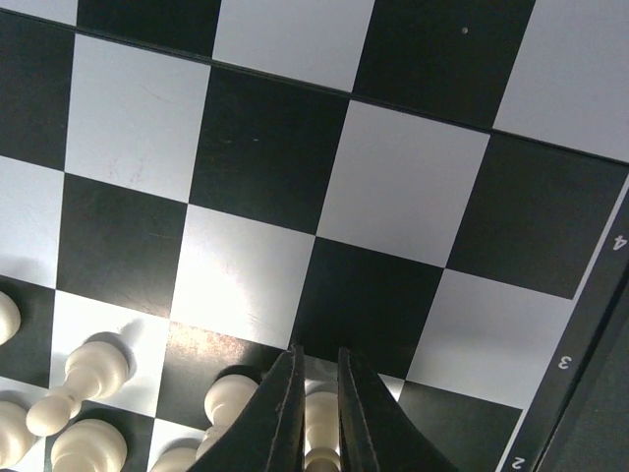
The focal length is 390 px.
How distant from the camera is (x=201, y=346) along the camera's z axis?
0.330 ft

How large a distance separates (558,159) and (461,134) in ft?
0.072

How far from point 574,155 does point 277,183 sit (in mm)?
65

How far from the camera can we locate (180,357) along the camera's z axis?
0.102m

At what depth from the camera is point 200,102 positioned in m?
0.086

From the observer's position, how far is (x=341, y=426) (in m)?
0.086

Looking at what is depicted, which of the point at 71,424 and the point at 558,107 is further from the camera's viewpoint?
the point at 71,424

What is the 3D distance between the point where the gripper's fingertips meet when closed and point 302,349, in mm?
11

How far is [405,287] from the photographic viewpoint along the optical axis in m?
0.092

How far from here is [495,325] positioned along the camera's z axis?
0.093 metres

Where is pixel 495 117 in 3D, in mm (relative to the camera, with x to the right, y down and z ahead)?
(40, -26, 82)

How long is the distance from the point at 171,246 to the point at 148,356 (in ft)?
0.105

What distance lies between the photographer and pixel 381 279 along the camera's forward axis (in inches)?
3.64

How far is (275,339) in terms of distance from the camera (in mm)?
98

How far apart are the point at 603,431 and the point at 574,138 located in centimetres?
9.1

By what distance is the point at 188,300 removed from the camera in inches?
3.84

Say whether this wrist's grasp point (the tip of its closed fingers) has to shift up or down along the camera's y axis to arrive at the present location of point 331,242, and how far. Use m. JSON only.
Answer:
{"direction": "up", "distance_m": 0.032}

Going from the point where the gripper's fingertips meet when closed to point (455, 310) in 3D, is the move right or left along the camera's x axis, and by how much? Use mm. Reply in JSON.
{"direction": "right", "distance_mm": 32}

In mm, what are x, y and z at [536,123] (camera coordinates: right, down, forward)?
(48, -24, 81)

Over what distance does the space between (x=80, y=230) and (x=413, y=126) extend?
84 mm

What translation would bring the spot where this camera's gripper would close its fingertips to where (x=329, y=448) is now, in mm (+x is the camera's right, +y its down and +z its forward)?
(2, 15, -8)

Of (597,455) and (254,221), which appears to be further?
(597,455)

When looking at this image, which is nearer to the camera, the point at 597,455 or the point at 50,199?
the point at 50,199

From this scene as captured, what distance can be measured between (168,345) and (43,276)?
0.037 meters

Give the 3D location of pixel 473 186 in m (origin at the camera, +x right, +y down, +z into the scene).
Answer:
(0.036, -0.011, 0.086)
